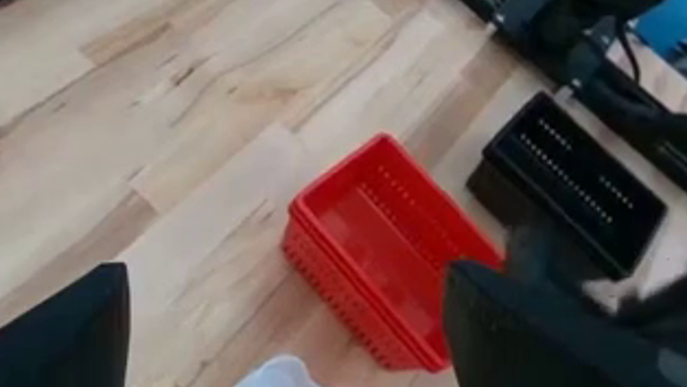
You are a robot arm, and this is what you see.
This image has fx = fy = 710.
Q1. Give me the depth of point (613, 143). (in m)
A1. 0.830 metres.

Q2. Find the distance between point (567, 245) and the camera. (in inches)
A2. 25.6 inches.

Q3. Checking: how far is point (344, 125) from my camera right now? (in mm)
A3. 655 millimetres.

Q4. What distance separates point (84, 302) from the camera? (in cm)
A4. 8.6 centimetres.

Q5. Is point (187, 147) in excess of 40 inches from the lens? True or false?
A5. False.

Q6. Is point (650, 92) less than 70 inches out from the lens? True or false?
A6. True.

